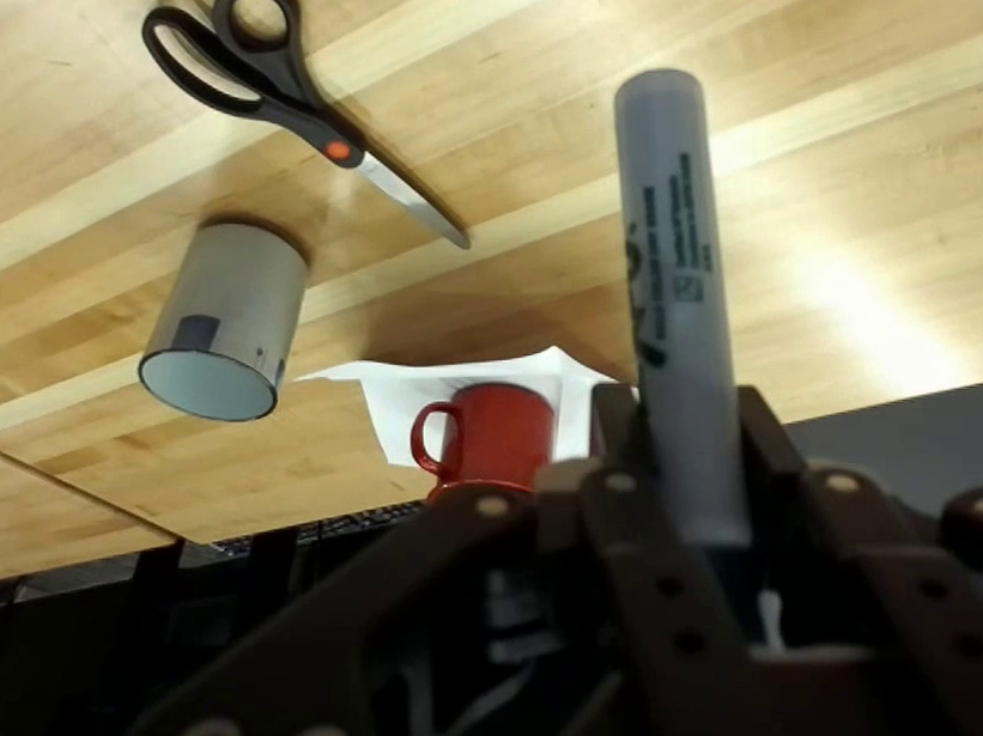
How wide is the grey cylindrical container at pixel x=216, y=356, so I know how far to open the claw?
2.6 in

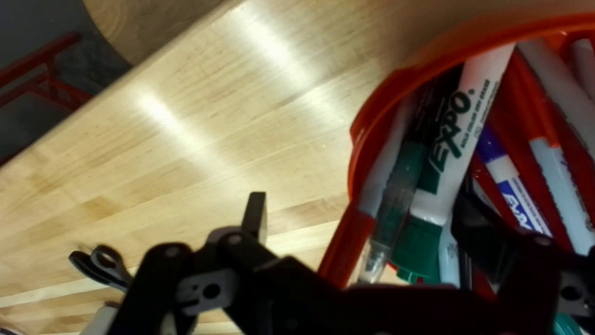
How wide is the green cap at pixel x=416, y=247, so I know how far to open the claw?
0.7 in

